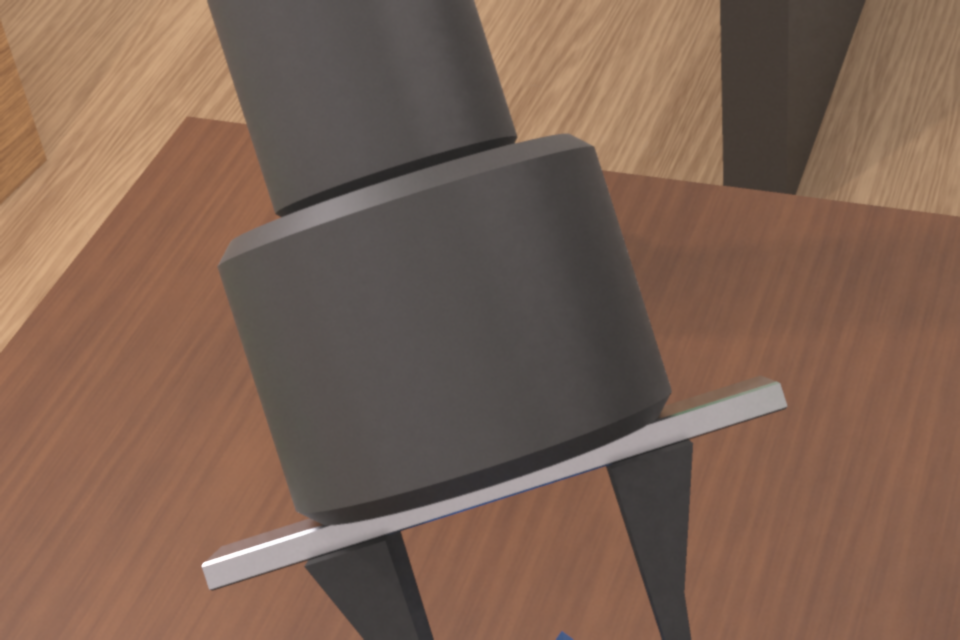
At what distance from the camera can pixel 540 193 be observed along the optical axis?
0.343 metres

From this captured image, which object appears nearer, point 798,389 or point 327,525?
point 327,525

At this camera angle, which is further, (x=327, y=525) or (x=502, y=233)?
(x=327, y=525)

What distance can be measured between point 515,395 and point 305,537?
6.0 cm

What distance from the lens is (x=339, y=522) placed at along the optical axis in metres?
0.355

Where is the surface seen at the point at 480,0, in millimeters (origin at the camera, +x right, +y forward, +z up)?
(1, 2451, 441)

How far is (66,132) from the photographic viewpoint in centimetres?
231.4

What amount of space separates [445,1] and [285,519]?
0.435 meters

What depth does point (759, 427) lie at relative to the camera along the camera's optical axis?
77.0 centimetres

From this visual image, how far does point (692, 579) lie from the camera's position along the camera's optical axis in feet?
2.332

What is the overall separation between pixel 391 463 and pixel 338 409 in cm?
1.5

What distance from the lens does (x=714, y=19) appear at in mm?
2353

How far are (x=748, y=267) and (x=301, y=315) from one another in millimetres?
534

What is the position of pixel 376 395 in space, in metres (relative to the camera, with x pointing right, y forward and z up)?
(-0.020, 0.337, -0.014)

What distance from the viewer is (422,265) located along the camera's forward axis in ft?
1.095

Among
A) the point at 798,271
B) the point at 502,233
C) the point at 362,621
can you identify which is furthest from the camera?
the point at 798,271

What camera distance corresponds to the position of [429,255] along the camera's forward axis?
334mm

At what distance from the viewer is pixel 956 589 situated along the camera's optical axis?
2.275ft

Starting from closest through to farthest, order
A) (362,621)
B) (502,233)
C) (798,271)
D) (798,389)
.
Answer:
(502,233), (362,621), (798,389), (798,271)

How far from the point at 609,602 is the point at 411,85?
1.300 ft

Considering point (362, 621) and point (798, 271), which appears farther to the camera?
point (798, 271)

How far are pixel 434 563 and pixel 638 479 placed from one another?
0.383 meters

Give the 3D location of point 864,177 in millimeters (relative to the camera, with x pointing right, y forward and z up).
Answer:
(448, 2068, 166)
